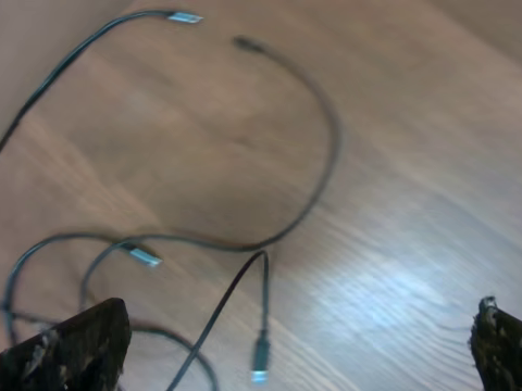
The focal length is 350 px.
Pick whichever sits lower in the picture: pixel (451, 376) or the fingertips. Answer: In the picture, pixel (451, 376) appears lower than the fingertips.
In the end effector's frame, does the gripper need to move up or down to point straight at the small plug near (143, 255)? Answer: Move the gripper down.
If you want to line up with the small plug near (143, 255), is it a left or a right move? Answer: Left, I think.
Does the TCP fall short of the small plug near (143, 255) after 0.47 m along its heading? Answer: no
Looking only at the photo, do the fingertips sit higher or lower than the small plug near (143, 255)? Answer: The fingertips are lower in the photo.
